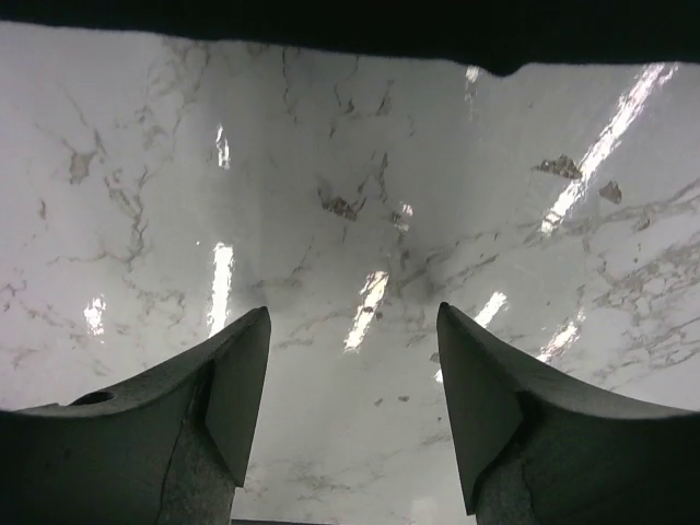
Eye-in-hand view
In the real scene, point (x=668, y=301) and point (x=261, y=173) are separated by 15cm, point to point.
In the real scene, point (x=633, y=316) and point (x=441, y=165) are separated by 11cm, point to point.
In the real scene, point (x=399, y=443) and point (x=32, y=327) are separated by 18cm, point to point.
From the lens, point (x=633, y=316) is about 16cm away.
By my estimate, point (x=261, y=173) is 12cm from the camera.
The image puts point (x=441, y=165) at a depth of 12cm.
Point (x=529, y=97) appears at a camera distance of 11cm.
